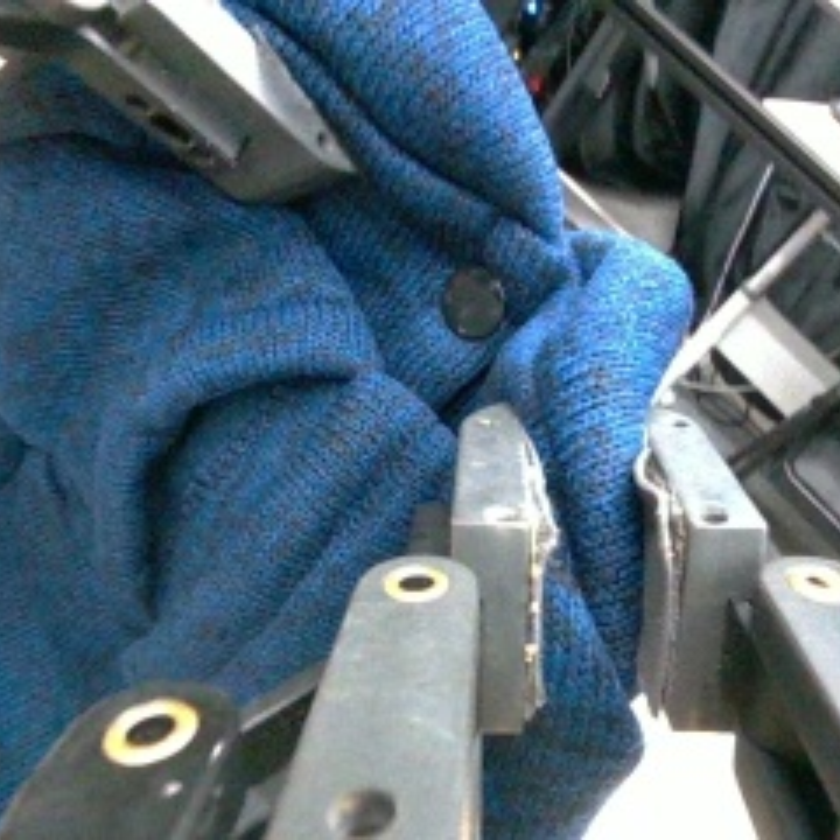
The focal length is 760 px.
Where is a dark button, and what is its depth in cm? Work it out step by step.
Location: (474, 306)
Edges: (472, 267), (472, 337)
Span in the image = 337 − 267 = 70 px
Physical span ≈ 1.2 cm
Distance = focal length × physical span / span in the image = 760 × 1.2 / 70 = 13.0 cm
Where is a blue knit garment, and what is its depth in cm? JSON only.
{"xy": [155, 446], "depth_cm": 11.2}
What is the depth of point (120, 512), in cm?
11.8
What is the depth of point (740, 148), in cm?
186.1
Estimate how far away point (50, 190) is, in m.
0.127
